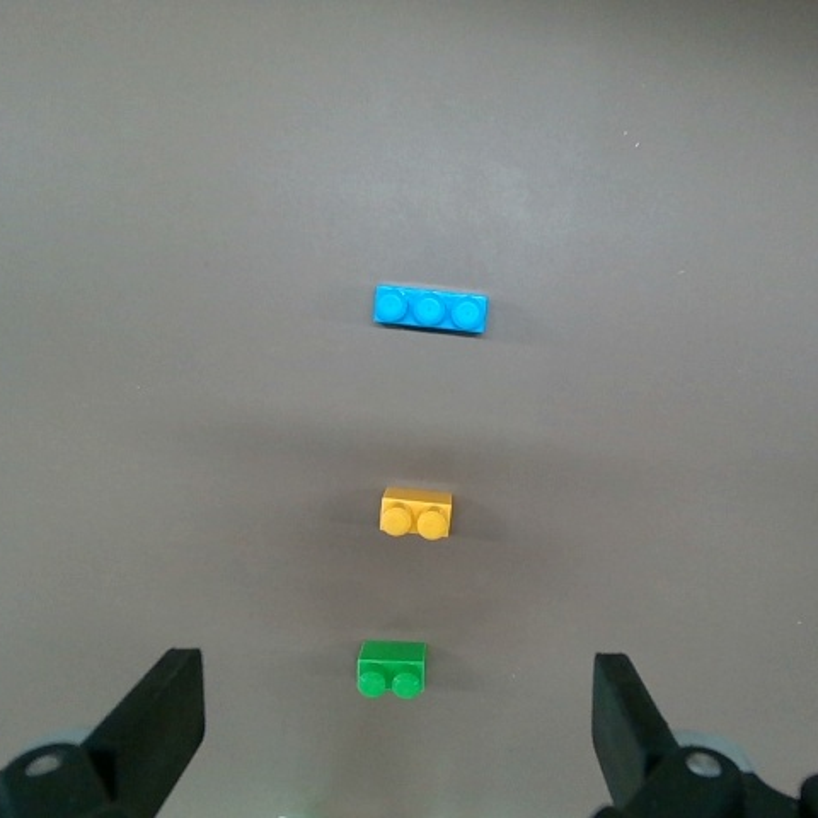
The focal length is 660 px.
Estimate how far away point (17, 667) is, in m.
0.67
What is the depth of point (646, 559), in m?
0.64
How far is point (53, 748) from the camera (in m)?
0.11
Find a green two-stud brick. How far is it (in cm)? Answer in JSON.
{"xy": [394, 670], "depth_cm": 62.4}
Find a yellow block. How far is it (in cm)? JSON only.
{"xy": [416, 512], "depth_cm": 59.2}
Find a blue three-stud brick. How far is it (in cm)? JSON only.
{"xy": [432, 311], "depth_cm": 55.0}
